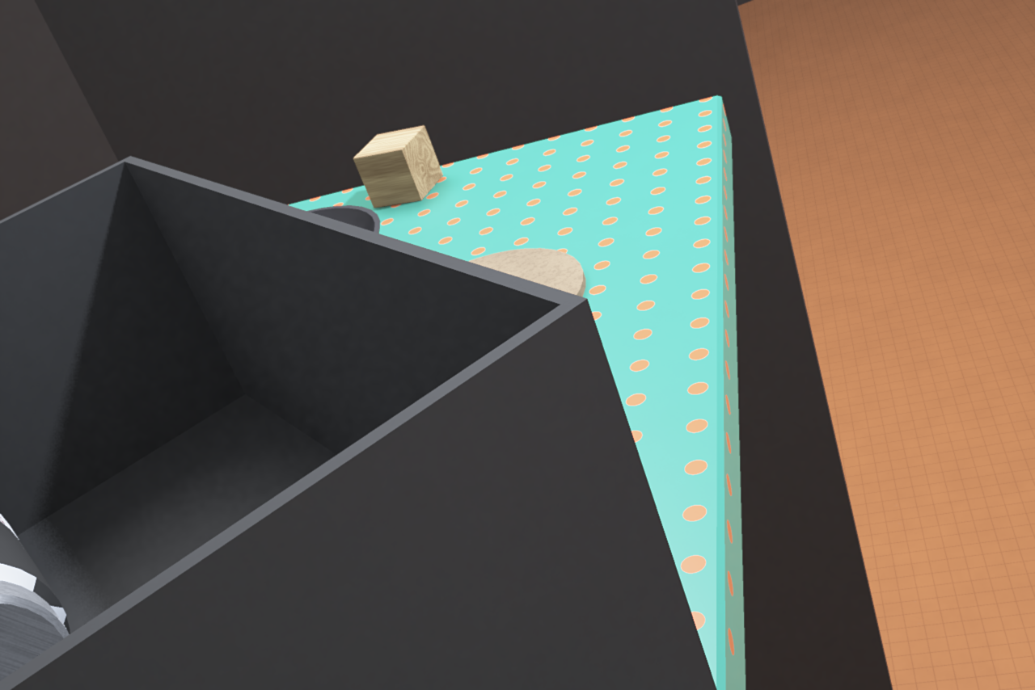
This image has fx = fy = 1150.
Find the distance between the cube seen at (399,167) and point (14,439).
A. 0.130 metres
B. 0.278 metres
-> B.
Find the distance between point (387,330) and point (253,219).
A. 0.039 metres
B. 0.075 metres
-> B.
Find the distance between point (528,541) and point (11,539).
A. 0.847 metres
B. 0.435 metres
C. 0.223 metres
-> C.
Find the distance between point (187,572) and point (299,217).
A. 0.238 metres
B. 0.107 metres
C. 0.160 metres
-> C.
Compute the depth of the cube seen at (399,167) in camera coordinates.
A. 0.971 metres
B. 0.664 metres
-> B.
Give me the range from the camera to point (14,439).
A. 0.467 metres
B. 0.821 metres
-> A.
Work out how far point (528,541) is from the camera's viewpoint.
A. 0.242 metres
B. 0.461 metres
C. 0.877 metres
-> A.
